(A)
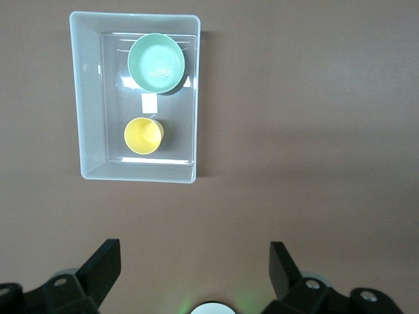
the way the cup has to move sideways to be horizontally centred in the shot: right.
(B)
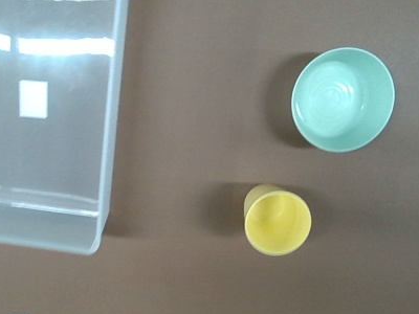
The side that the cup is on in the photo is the right.
